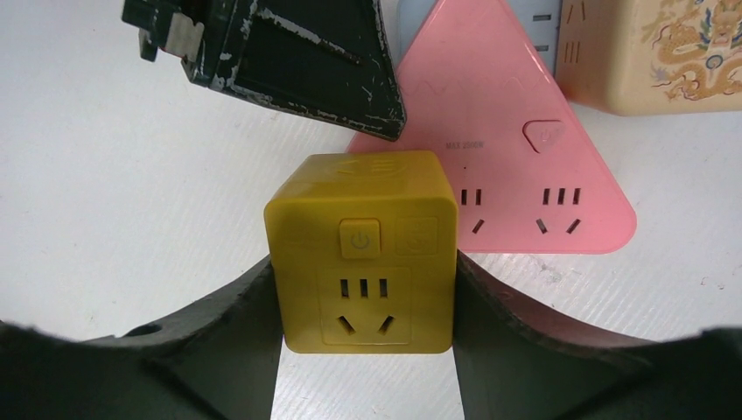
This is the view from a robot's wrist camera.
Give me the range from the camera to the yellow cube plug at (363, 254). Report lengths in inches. Estimated at 4.5 in.
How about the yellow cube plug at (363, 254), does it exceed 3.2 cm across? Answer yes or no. Yes
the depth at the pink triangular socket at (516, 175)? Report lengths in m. It's roughly 0.174 m from the lens.
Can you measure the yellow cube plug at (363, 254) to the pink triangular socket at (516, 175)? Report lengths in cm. Looks like 9.7 cm.
